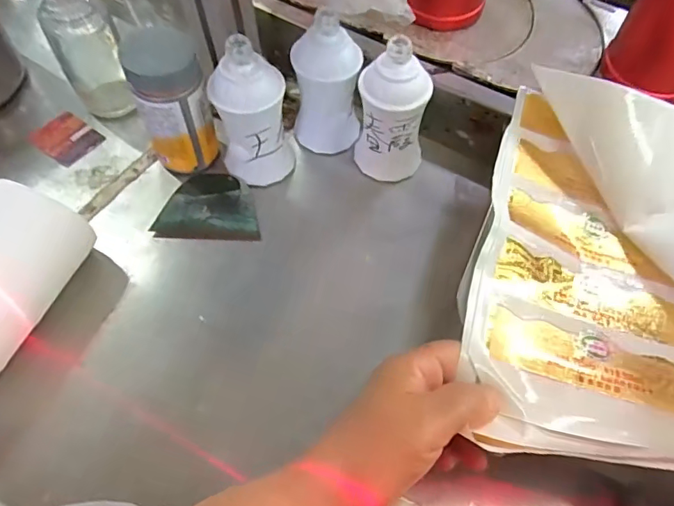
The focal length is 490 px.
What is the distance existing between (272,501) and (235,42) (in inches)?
11.23

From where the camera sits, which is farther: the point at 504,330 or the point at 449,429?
the point at 504,330

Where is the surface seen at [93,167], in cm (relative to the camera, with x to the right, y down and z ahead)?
(-21.0, -7.4, 43.8)

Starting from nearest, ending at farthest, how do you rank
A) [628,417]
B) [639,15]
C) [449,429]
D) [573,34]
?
[449,429], [628,417], [639,15], [573,34]

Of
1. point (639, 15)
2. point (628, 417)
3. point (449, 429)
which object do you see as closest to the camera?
point (449, 429)

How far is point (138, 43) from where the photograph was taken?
333 mm

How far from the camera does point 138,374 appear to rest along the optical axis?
427 millimetres

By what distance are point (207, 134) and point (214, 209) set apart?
0.06 meters

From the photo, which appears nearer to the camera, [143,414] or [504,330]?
[504,330]

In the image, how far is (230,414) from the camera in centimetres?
49.1

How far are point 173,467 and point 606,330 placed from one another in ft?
1.24

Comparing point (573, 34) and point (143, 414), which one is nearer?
point (143, 414)

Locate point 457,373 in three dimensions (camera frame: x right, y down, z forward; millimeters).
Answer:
(67, 67, 266)

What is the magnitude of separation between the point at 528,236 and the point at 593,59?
26.5 centimetres

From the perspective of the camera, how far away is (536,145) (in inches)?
14.33

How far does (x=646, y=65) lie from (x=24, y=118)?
0.58 meters

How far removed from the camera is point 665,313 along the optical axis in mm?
306

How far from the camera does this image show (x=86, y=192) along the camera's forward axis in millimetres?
423

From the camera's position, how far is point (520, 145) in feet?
1.19

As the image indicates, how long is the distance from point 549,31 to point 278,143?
31.1cm

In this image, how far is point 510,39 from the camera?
484 mm

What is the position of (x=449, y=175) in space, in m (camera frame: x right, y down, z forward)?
(0.099, -0.068, 0.421)

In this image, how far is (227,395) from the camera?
0.49m
